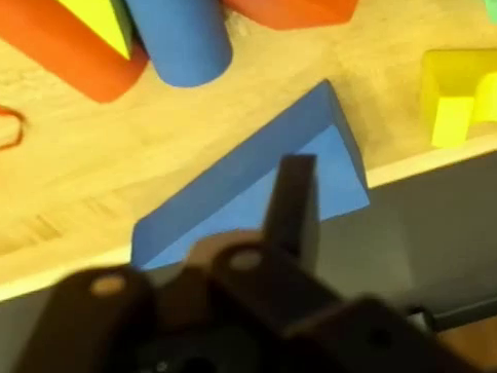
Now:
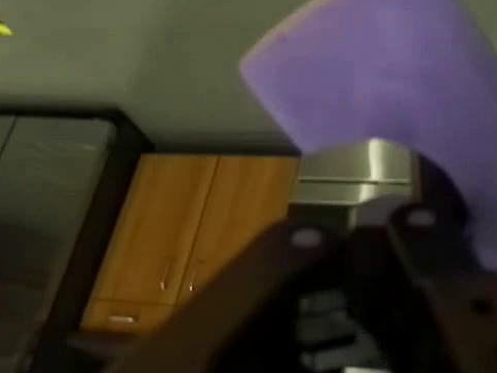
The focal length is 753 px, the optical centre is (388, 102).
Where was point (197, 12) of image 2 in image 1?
hidden
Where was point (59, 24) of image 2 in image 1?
out of view
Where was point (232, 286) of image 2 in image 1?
on the gripper
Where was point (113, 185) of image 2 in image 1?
out of view
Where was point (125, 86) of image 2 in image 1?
out of view
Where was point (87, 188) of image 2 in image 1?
out of view
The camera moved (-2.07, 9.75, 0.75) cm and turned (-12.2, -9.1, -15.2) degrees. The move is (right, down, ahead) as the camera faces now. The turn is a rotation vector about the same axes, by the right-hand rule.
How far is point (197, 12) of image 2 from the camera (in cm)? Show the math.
Match in image 1: hidden, so can't triangulate
Depth ≈ 217.1 cm
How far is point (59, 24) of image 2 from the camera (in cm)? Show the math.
Match in image 1: out of view, so can't triangulate
Depth ≈ 235.4 cm
